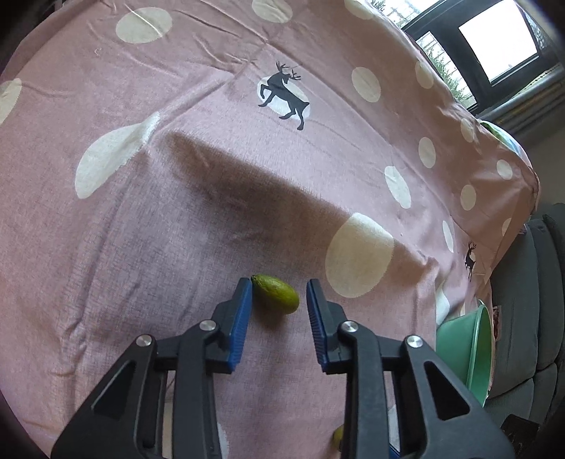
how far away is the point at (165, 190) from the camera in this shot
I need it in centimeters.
9.6 cm.

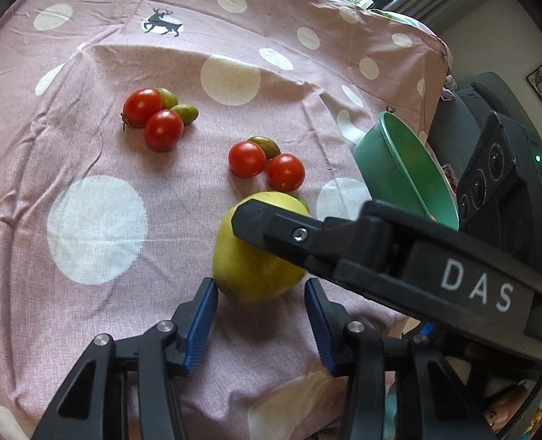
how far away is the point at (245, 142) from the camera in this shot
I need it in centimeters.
16.2 cm.

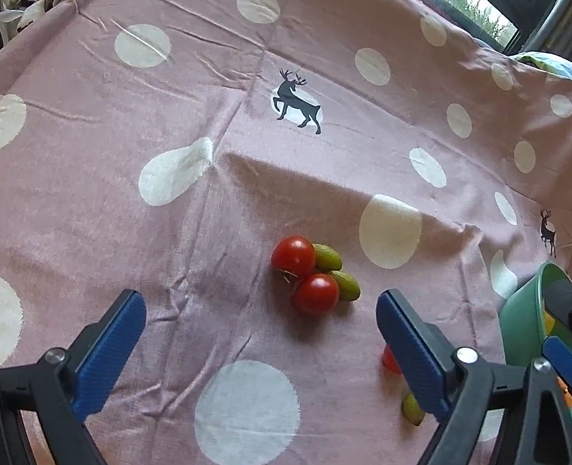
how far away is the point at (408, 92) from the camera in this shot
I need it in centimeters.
42.6 cm.

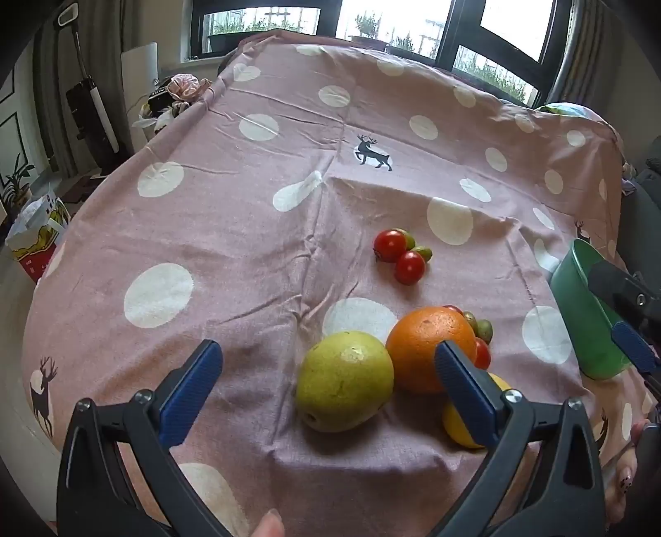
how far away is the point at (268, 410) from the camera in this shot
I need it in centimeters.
11.8 cm.

